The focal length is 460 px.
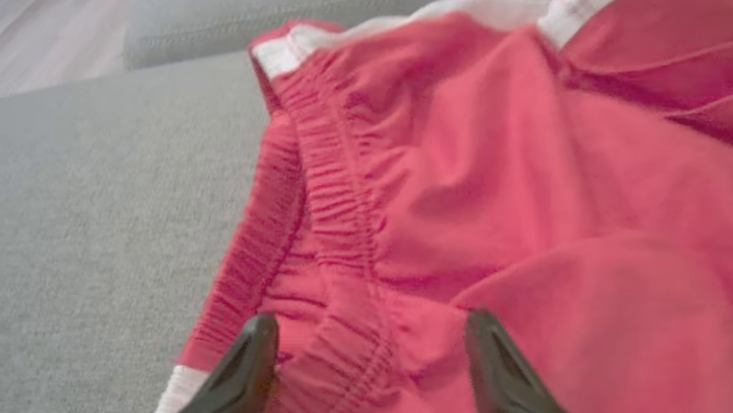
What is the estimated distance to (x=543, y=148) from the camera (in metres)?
0.145

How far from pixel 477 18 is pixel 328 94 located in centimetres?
7.2

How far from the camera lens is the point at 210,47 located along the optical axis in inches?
18.32

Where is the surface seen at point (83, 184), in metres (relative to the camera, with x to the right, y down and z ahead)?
(-0.129, -0.010, 0.213)

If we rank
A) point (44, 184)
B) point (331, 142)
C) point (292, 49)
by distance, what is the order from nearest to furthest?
point (331, 142), point (292, 49), point (44, 184)

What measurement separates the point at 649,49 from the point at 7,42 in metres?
1.903

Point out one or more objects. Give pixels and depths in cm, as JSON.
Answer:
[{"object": "waistband", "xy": [333, 198], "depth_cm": 14.4}]

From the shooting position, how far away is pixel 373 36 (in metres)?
0.184

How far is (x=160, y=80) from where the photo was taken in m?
0.289

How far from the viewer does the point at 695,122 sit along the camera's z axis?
157 millimetres

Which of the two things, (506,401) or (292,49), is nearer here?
(506,401)

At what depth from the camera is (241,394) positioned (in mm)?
80

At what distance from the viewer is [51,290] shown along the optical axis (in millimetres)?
166

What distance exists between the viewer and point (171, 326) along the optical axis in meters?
0.145

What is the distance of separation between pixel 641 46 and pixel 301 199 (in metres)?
0.132

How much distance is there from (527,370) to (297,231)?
90mm

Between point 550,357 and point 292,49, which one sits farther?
point 292,49

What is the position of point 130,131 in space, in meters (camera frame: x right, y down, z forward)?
(-0.119, -0.037, 0.242)
